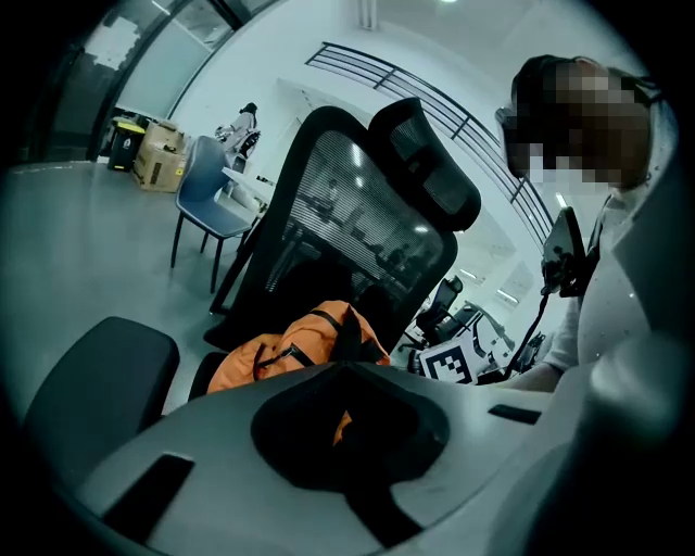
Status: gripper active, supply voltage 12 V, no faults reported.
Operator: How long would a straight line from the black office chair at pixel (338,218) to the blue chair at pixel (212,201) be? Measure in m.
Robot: 1.204
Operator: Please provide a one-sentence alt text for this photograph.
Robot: A fisheye view of an indoor workspace shows several chairs and a person with a pixelated face on the right.
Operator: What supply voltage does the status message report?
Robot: 12 V.
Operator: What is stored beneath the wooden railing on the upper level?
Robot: The railing is dark and appears metal, not wooden.
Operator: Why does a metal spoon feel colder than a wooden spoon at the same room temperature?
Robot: Metal conducts heat away from the hand more quickly than wood does.
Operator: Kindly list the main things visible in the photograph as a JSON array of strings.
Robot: ["mesh-backed office chair", "orange bag", "blue chair", "cardboard box", "black bin", "railing", "person with a pixelated face", "black-and-white square marker"]
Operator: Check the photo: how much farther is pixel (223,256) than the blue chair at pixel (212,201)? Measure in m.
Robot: 0.333
